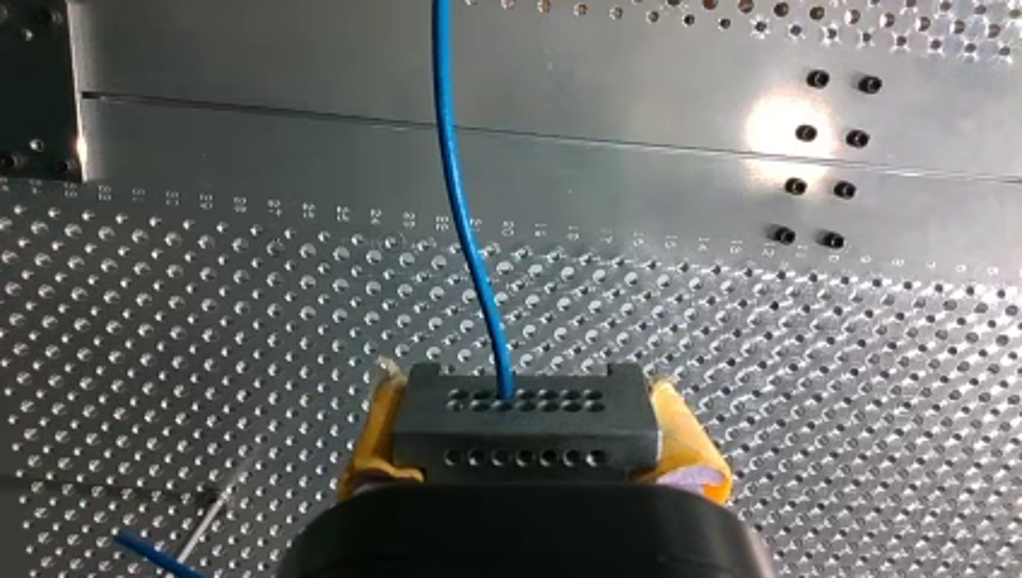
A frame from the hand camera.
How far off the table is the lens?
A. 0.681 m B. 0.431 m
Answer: B. 0.431 m
